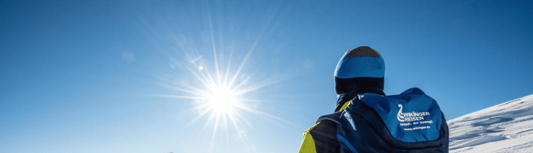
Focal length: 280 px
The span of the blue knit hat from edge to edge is 22.0 centimeters.
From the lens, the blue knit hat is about 115.9 centimeters away.
